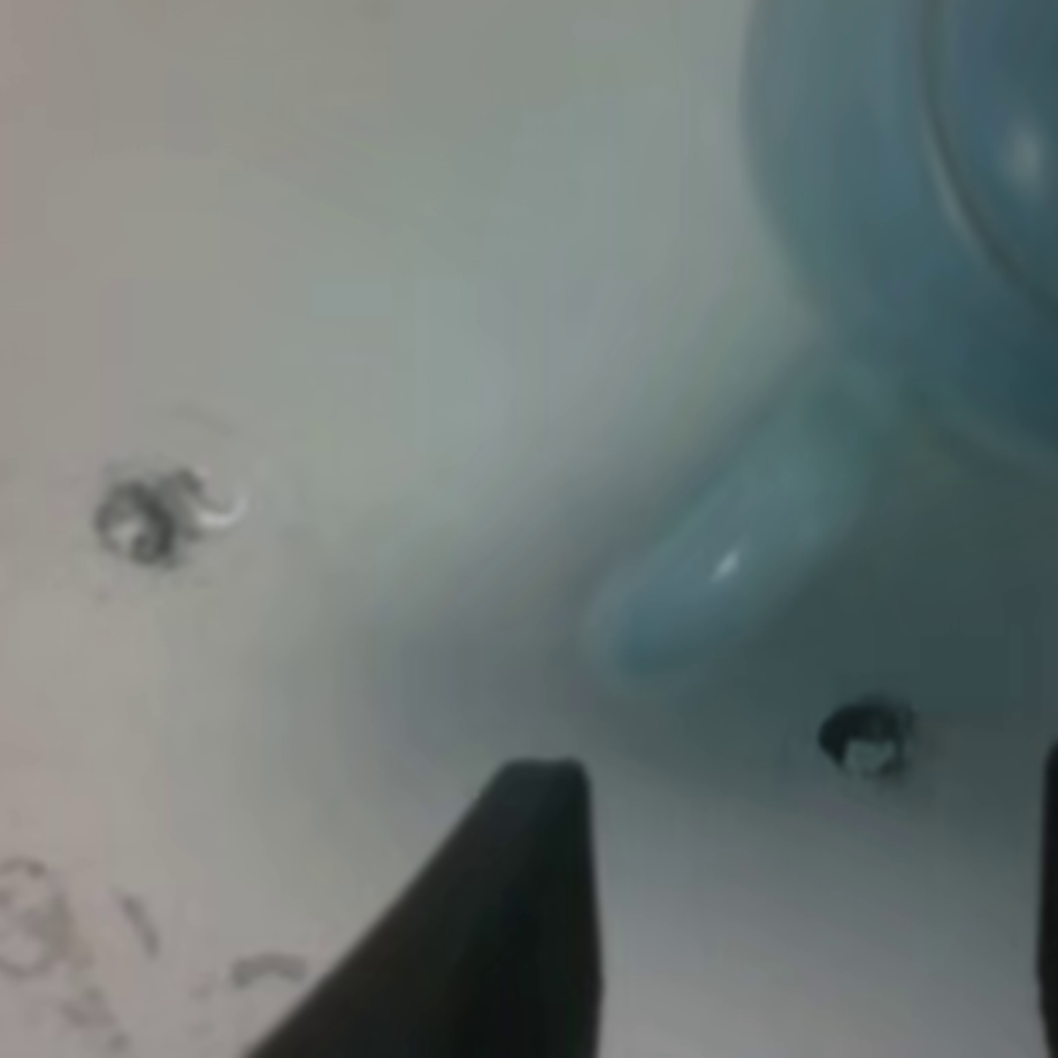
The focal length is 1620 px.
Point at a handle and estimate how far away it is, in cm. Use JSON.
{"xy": [783, 504], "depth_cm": 18.7}
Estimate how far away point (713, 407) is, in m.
0.186
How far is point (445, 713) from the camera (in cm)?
18.8
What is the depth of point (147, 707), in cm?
18.5
